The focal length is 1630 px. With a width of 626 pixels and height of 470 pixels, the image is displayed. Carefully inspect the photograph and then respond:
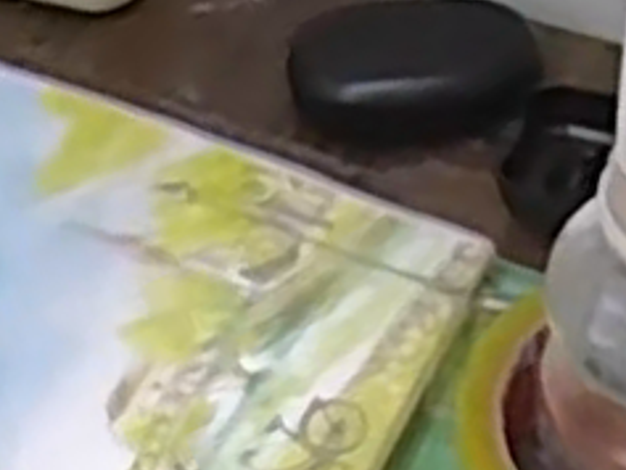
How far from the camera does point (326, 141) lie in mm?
573

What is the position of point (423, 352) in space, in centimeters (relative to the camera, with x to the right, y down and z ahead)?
(3.3, 3.5, 48.5)

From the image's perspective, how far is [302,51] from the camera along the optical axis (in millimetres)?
571

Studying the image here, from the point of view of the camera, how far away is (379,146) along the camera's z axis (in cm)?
56.8

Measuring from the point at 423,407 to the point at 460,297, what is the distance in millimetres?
37

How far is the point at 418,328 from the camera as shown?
19.33 inches

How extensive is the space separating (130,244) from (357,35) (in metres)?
0.115

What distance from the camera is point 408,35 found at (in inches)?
22.49

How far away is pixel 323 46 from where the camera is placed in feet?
1.868

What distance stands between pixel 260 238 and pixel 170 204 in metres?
0.034

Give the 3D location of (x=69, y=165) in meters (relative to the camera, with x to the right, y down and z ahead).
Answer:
(-0.080, -0.023, 0.540)

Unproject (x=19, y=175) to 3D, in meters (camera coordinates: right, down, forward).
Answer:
(-0.096, -0.020, 0.539)

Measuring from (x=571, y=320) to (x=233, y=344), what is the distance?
5.72 inches

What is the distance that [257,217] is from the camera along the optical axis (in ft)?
1.709

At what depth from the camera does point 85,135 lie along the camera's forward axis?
0.547 m

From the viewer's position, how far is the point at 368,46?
1.868 ft
